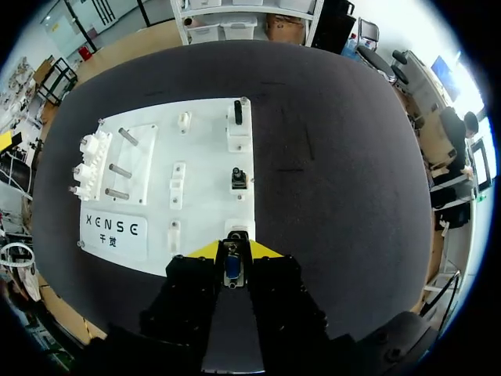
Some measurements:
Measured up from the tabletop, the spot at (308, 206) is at 0.0 centimetres.
